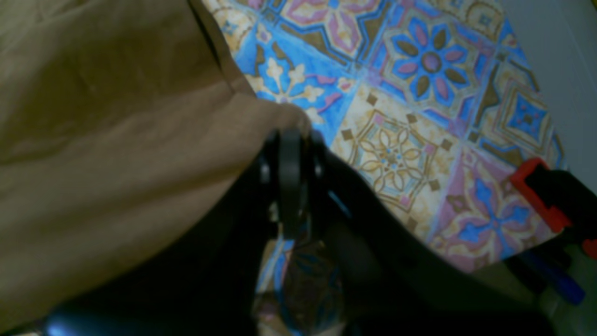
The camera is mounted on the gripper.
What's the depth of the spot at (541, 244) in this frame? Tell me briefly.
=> 195 millimetres from the camera.
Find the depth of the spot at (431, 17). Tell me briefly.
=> Estimated at 216 millimetres.
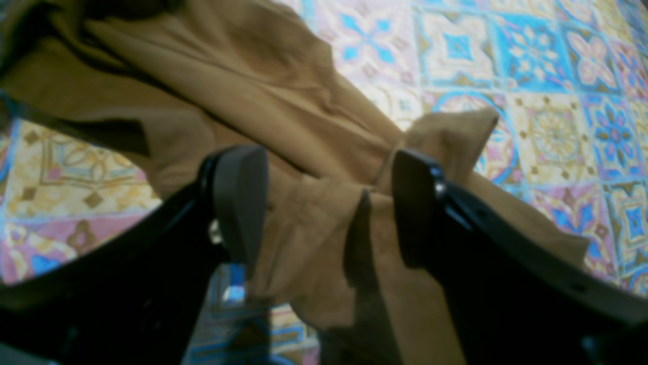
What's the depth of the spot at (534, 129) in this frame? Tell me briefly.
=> 253 millimetres from the camera.
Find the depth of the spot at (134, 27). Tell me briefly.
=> Estimated at 170 millimetres.
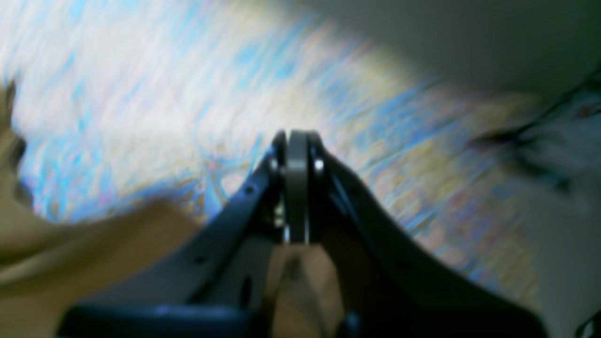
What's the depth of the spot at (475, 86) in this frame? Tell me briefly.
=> 457 millimetres from the camera.
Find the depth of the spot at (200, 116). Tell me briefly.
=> Estimated at 287 millimetres.
